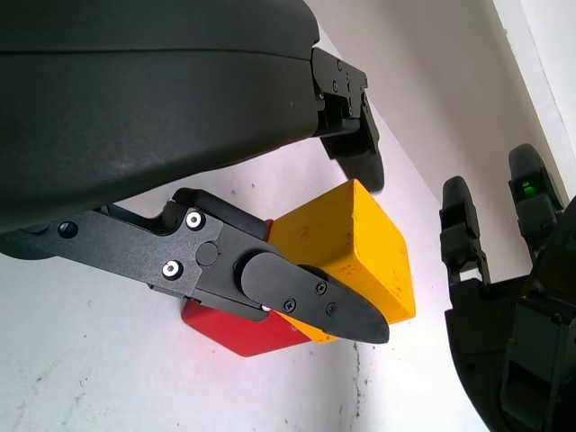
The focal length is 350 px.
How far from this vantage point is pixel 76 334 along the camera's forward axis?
121mm

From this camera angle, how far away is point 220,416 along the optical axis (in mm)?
155

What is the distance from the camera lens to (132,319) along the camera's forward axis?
0.138m

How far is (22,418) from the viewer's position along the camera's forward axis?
104mm

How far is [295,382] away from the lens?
0.200 metres

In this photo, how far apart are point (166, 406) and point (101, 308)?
47 millimetres

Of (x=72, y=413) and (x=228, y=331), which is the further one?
(x=228, y=331)

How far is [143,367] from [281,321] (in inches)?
2.21

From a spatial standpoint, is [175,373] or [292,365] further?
[292,365]

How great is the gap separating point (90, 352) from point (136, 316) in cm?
2.1

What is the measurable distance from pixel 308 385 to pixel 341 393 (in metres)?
0.037

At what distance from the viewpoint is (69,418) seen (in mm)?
112

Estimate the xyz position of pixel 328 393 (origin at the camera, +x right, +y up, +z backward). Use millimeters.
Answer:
(26, -114, -221)

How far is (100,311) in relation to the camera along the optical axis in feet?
0.424

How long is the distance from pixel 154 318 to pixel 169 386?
0.091ft

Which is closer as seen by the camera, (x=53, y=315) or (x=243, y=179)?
(x=53, y=315)

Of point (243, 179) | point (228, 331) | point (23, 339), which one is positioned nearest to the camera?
point (23, 339)

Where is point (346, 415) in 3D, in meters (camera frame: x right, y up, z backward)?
(0.039, -0.131, -0.227)

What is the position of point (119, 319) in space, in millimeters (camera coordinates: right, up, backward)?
(-64, -41, -134)

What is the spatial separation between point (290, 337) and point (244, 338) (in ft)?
0.071

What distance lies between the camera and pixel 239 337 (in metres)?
0.159

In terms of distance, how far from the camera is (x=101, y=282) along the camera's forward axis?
13.3 cm

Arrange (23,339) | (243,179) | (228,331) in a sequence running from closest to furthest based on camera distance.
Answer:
(23,339) → (228,331) → (243,179)
